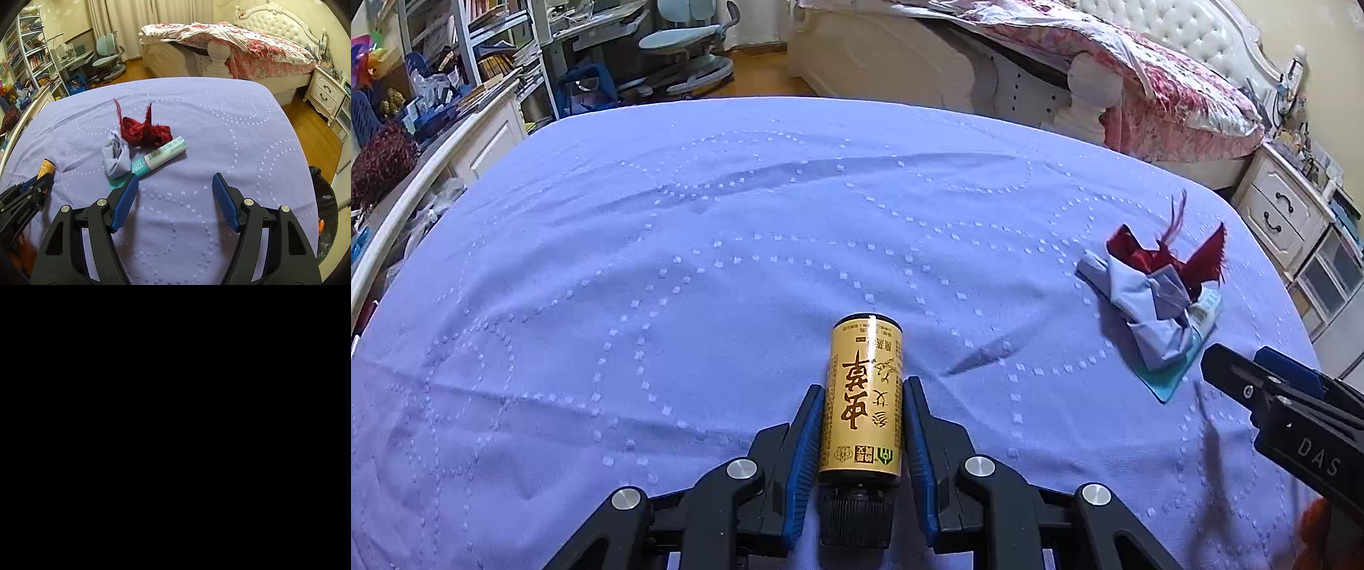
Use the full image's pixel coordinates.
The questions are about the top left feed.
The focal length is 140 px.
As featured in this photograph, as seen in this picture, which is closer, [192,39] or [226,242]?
[226,242]

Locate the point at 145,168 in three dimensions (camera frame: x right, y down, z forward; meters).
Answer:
(-0.031, 0.027, 0.131)

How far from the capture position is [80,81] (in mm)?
1399

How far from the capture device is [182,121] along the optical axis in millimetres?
178

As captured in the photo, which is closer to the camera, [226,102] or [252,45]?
[226,102]

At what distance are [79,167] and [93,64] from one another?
7.494 ft

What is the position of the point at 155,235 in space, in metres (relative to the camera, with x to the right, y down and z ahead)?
(-0.017, 0.080, 0.095)

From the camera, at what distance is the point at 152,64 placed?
5.176ft

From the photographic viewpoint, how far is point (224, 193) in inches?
3.39

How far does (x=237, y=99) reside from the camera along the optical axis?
197 millimetres

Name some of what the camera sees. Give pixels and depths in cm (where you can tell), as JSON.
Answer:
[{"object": "red ribbon scrap", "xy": [145, 132], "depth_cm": 14.1}, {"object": "white-and-teal tube", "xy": [162, 155], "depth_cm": 13.5}, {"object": "nightstand", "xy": [326, 92]}, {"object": "flat teal wrapper", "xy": [115, 184], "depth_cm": 12.9}, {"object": "black bag", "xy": [325, 197]}, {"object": "desk chair", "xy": [108, 59], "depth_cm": 162.3}]

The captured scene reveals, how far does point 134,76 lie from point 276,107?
6.675 ft

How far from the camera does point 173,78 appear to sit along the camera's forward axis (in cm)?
26.8

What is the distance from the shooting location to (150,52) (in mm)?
1438

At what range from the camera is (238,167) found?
126 mm

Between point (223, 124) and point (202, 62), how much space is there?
623mm

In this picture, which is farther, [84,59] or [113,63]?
[113,63]

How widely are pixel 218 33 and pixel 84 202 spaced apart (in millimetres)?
561
